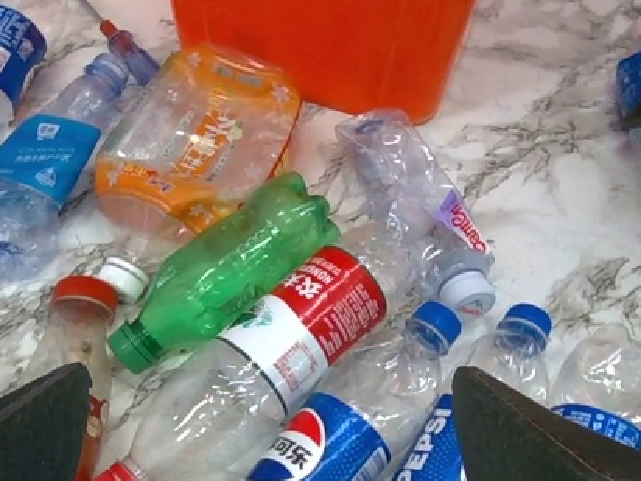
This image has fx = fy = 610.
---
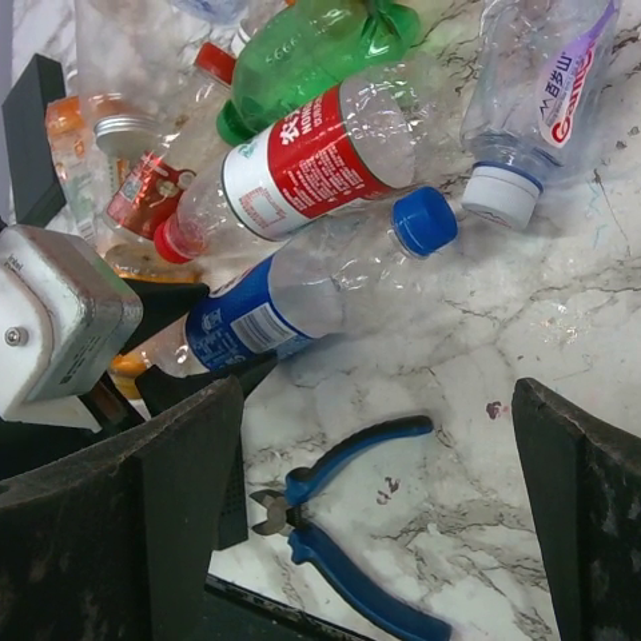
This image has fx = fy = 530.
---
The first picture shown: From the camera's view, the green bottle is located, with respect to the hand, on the left.
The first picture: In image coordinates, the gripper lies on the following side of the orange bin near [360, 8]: left.
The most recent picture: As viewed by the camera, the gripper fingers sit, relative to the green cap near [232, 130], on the right.
